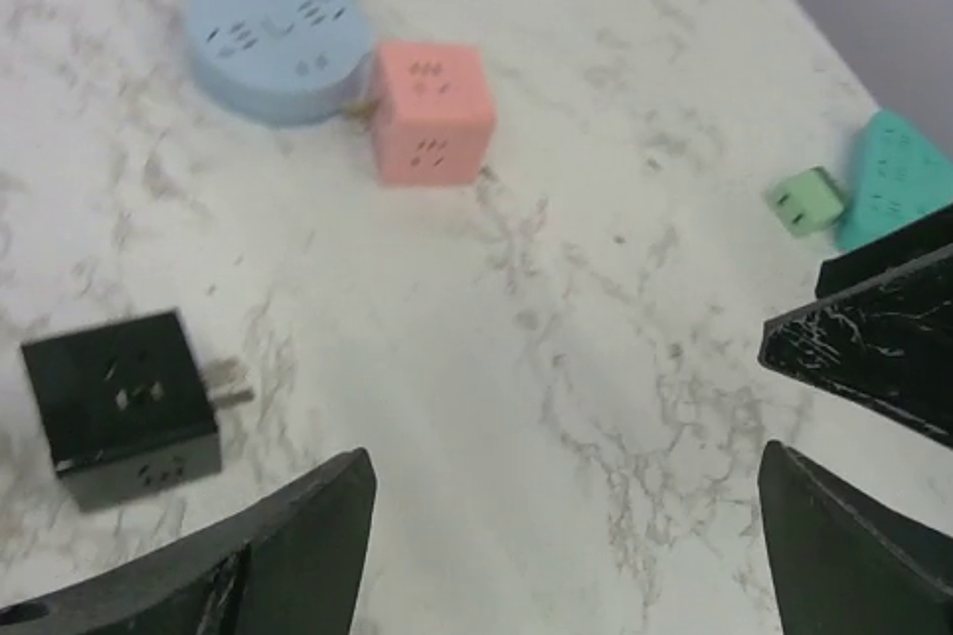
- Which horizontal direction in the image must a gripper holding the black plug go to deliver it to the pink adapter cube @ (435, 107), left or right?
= right
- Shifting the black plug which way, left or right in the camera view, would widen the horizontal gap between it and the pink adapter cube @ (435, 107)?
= left
